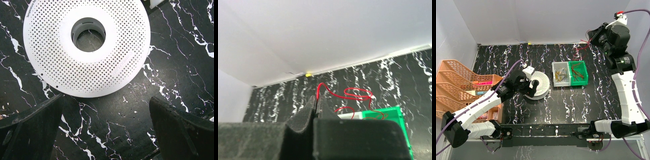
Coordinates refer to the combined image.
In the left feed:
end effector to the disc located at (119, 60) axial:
9.1 cm
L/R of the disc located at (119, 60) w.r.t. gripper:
right
